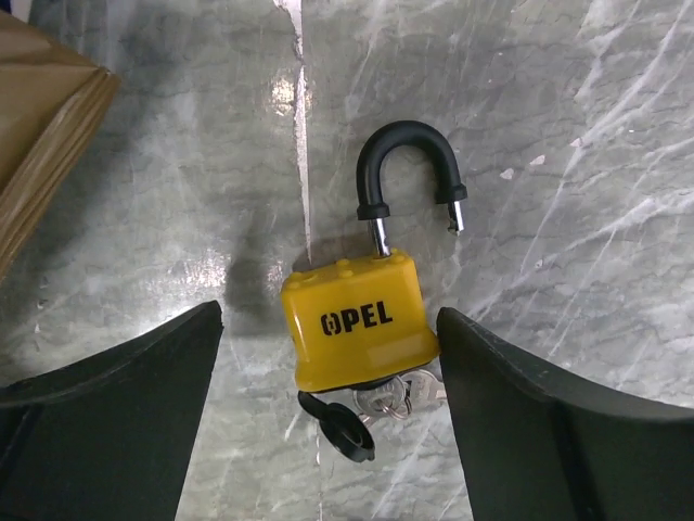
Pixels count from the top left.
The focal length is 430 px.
From the lens, the spot at pixel (x=492, y=234) is about 0.15 m away.
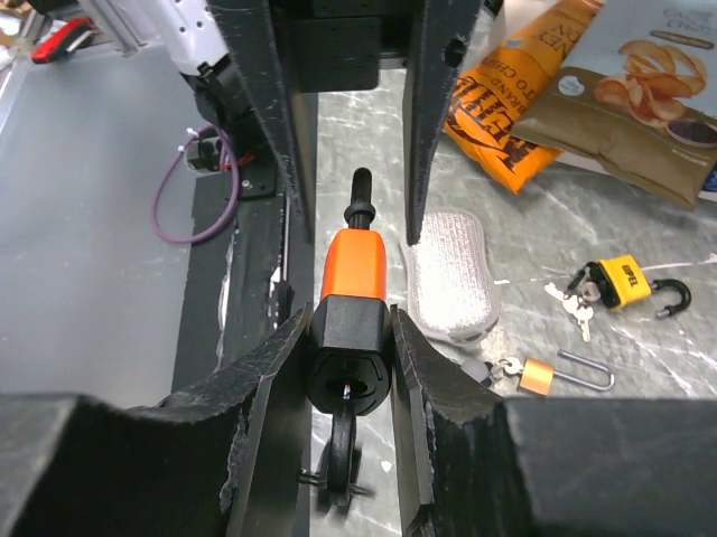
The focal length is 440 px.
From the lens, the spot at pixel (x=660, y=43) is about 0.47 m away.
